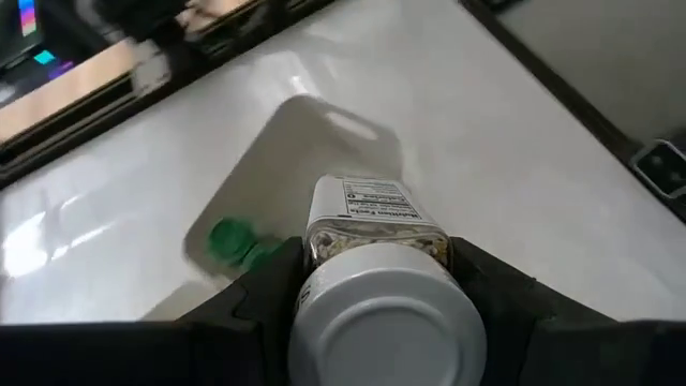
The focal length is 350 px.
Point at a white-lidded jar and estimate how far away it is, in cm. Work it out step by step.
Pixel: (387, 331)
Endpoints: (296, 314), (478, 314)
Size in pixels = 478 - 296 = 182 px
Real size ≈ 4.1 cm
Depth = focal length × real size / size in pixels = 350 × 4.1 / 182 = 7.9 cm
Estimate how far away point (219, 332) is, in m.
0.052
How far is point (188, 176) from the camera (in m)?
0.450
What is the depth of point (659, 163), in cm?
29.4
